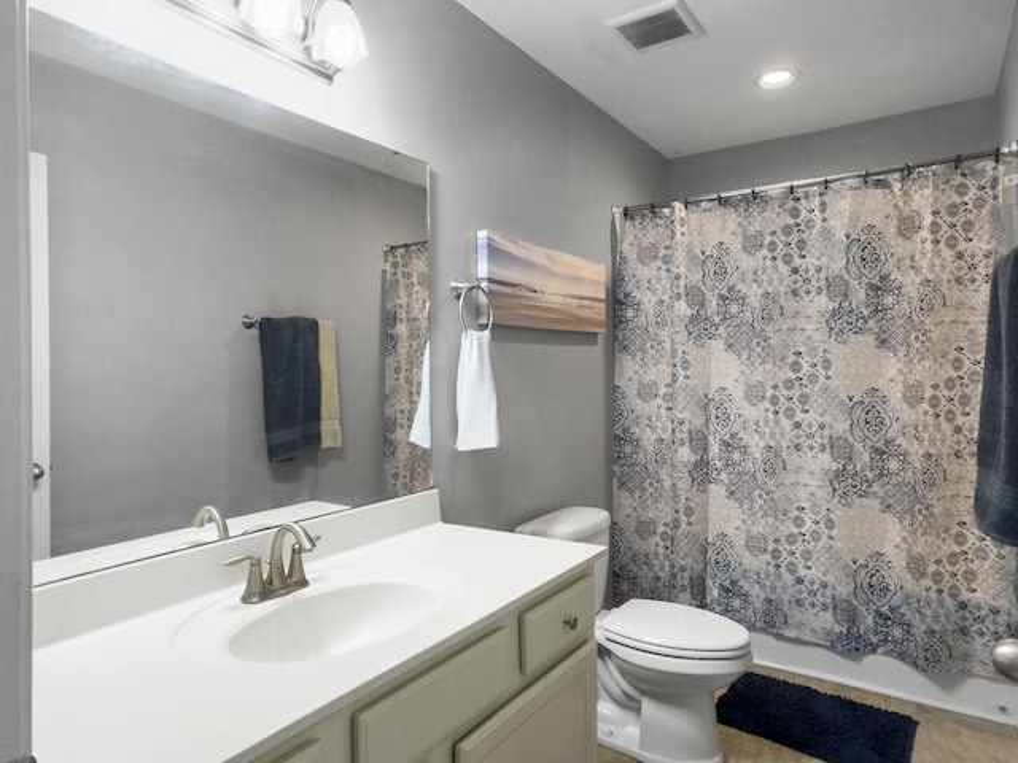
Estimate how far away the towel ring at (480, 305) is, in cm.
195.9
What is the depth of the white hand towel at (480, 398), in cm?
189.1
